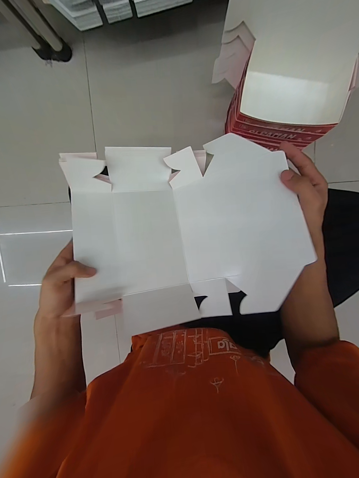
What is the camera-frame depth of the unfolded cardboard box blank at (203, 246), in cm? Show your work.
Edges: (73, 258), (309, 232)
Actual size parallel to the image plane: about 37.3 cm
Size in pixels = sqrt((309 - 73)^2 + (258 - 232)^2) = 237 px
Focal length: about 180 px
Depth = focal length * actual size / size in pixels = 180 * 37.3 / 237 = 28.3 cm
